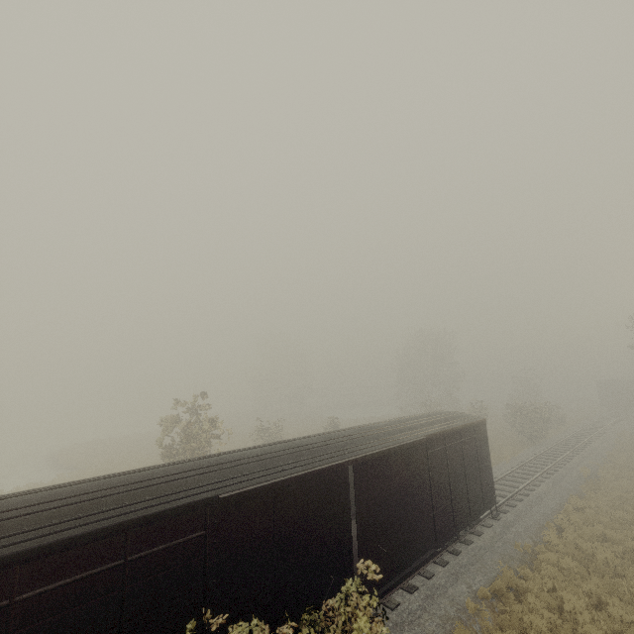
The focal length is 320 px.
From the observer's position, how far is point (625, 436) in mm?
31844

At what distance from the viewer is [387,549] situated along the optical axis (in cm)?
907

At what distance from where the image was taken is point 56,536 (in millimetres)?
4695

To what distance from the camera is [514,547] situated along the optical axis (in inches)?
505

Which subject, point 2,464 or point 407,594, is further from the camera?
point 2,464

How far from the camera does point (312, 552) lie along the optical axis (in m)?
7.41

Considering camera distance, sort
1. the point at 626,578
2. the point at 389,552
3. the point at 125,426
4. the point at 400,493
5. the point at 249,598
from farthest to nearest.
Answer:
the point at 125,426 > the point at 626,578 > the point at 400,493 > the point at 389,552 > the point at 249,598

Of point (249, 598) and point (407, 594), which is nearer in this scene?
point (249, 598)

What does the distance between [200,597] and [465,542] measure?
11.8 meters

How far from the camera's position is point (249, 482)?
22.3ft

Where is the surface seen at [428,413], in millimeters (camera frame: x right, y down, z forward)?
(5433, 4708, 15453)

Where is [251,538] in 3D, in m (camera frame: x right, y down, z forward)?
(-1.36, 4.56, 6.54)

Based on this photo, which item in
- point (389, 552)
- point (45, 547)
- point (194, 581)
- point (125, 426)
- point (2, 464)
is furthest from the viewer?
point (125, 426)

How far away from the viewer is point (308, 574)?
7.25 meters

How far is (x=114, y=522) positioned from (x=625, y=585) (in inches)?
628

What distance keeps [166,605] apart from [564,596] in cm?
1203

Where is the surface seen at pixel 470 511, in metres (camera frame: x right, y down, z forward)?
(5.99, 7.62, 12.41)

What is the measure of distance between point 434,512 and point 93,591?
9.87 metres

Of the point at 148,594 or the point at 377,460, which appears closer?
the point at 148,594
